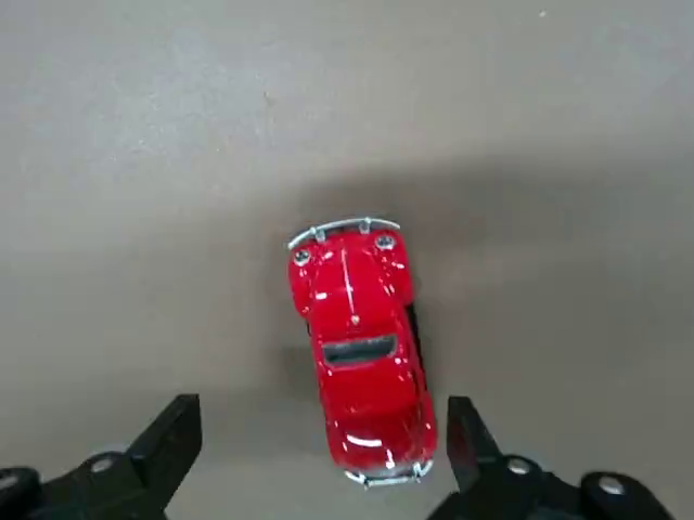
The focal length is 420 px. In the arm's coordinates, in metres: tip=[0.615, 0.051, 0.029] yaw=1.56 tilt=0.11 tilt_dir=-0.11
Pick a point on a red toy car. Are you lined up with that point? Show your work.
Red toy car: at (359, 348)
Going straight down, the gripper lands at: (326, 402)
Error right in the picture ≈ 0.012 m
Error up in the picture ≈ 0.022 m
Picture right, in the arm's axes = (cos(yaw), sin(yaw)) = (cos(1.56), sin(1.56)) = (0.011, 1.000)
Picture up, in the arm's axes = (-sin(yaw), cos(yaw)) = (-1.000, 0.011)
Move = error right × picture right + error up × picture up = 0.012 × (0.011, 1.000) + 0.022 × (-1.000, 0.011) = (-0.022, 0.012) m
Goal = tip + move = (0.615, 0.051) + (-0.022, 0.012) = (0.593, 0.063) m
Distance to move = √((-0.022)² + 0.012²) = 0.025 m
Lined up (within 0.02 m)? 0.025 ≥ 0.02, so no
